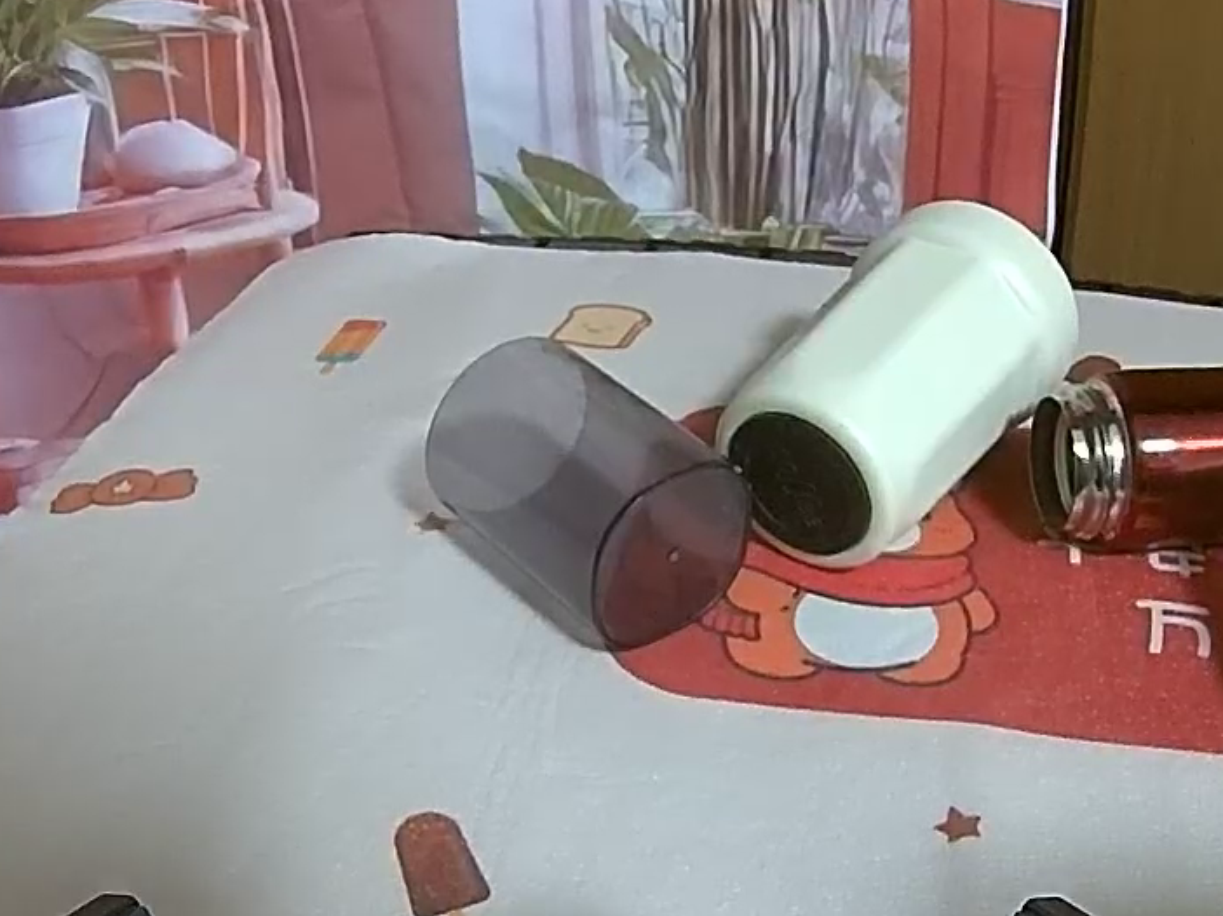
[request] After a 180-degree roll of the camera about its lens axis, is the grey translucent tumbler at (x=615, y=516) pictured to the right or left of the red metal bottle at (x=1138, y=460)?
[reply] Right
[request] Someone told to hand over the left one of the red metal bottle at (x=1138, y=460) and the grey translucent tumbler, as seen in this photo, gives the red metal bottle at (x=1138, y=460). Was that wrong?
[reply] Yes
